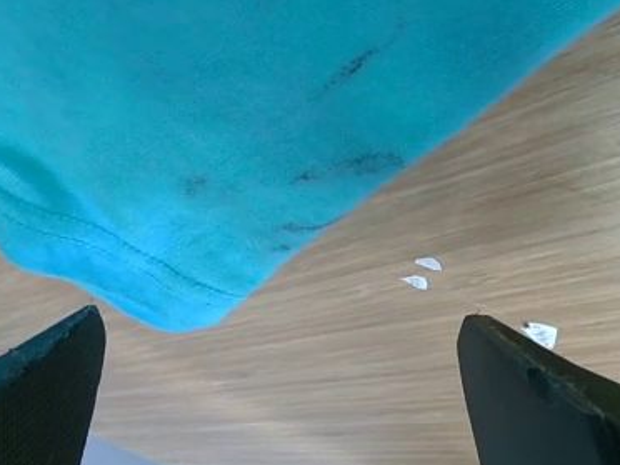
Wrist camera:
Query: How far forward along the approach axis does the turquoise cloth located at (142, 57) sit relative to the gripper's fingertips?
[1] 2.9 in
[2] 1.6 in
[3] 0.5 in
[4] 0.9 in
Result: 4
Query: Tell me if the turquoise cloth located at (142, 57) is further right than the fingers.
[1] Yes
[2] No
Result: 2
